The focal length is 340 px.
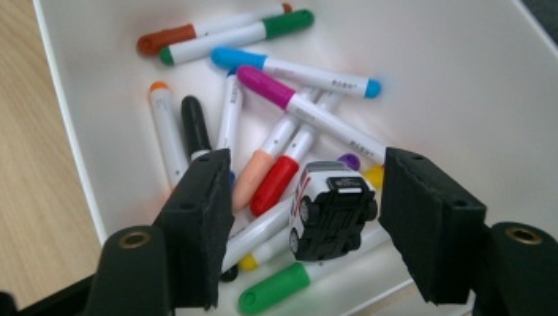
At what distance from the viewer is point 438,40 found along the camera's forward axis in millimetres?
196

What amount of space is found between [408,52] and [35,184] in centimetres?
27.3

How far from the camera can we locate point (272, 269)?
0.23m

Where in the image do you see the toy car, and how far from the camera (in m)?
(332, 207), 0.189 m

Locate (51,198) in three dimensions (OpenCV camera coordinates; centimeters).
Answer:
(-16.1, 2.8, 24.2)

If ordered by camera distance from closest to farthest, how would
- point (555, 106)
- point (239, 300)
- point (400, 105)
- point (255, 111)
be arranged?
point (555, 106) → point (239, 300) → point (400, 105) → point (255, 111)

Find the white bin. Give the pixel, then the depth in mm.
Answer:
[452,63], 192 mm

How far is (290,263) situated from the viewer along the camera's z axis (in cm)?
23.4

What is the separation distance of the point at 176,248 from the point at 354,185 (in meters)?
0.13

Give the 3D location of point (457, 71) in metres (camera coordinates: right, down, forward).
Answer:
(0.101, -0.049, 0.191)

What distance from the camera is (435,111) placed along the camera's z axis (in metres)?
0.22

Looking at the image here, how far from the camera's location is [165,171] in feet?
0.82

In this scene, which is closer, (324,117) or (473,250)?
(473,250)

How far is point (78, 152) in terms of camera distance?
107 mm

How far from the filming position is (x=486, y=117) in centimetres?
18.5

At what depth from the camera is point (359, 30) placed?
25.7 cm

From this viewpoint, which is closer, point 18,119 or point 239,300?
point 239,300

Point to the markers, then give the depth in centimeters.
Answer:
(301, 106), 24.7 centimeters

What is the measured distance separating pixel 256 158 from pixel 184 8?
0.472 feet

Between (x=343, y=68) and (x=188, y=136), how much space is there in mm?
138
